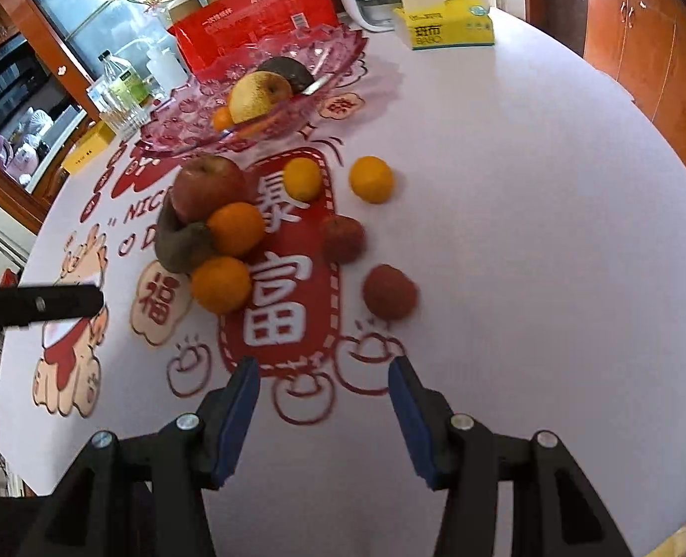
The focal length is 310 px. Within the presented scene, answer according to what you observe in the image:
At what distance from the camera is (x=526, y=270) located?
171 millimetres

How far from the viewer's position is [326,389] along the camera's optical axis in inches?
6.68

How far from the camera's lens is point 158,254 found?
0.21 meters

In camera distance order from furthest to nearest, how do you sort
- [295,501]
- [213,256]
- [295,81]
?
[295,81]
[213,256]
[295,501]

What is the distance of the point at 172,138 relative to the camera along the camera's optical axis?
291mm

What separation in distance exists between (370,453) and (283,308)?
0.11m

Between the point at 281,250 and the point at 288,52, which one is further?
the point at 288,52

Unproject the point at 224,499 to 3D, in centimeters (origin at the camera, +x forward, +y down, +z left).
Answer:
(14.7, 14.3, 7.4)

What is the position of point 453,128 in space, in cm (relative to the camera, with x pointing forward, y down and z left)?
(24.2, -13.7, -10.3)

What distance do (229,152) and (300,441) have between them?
0.30m

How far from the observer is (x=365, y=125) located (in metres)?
0.27

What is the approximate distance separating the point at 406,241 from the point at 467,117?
0.522 ft

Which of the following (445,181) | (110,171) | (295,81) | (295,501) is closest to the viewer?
(295,501)

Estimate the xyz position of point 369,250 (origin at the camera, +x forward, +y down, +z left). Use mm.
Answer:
(205, -19, -18)

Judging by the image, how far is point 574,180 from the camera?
19.0 cm

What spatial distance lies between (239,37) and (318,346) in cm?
52.6

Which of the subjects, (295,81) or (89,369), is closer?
(89,369)

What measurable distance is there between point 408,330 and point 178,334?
17.2 cm

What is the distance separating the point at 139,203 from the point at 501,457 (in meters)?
0.42

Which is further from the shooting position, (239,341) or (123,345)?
(123,345)

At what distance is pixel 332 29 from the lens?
0.28 meters

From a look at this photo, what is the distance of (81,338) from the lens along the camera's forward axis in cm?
24.2

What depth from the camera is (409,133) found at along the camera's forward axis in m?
0.25
